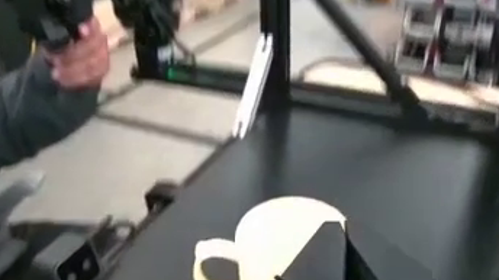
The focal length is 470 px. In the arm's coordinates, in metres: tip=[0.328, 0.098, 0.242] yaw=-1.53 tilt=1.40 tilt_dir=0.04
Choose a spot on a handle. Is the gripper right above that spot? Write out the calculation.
Handle: pixel (213, 248)
Where the gripper would land: below the picture
Gap right in the picture ≈ -0.074 m
Gap up in the picture ≈ 0.183 m
Picture right, in the arm's axes = (cos(yaw), sin(yaw)) = (cos(-1.53), sin(-1.53)) = (0.041, -0.999)
Picture up, in the arm's axes = (-sin(yaw), cos(yaw)) = (0.999, 0.041)
Move = gap right * picture right + gap up * picture up = -0.074 * (0.041, -0.999) + 0.183 * (0.999, 0.041) = (0.180, 0.081) m
Target = tip + move = (0.328, 0.098) + (0.180, 0.081) = (0.508, 0.179) m
Length of the move = sqrt(0.180^2 + 0.081^2) = 0.197 m
Lined up (within 0.02 m)? 0.197 >= 0.02, so no
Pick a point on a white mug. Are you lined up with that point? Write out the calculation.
White mug: pixel (279, 227)
Where the gripper would land: below the picture
Gap right in the picture ≈ -0.025 m
Gap up in the picture ≈ 0.195 m
Picture right, in the arm's axes = (cos(yaw), sin(yaw)) = (cos(-1.53), sin(-1.53)) = (0.041, -0.999)
Picture up, in the arm's axes = (-sin(yaw), cos(yaw)) = (0.999, 0.041)
Move = gap right * picture right + gap up * picture up = -0.025 * (0.041, -0.999) + 0.195 * (0.999, 0.041) = (0.194, 0.033) m
Target = tip + move = (0.328, 0.098) + (0.194, 0.033) = (0.522, 0.131) m
Length of the move = sqrt(0.194^2 + 0.033^2) = 0.197 m
Lined up (within 0.02 m)? 0.197 >= 0.02, so no
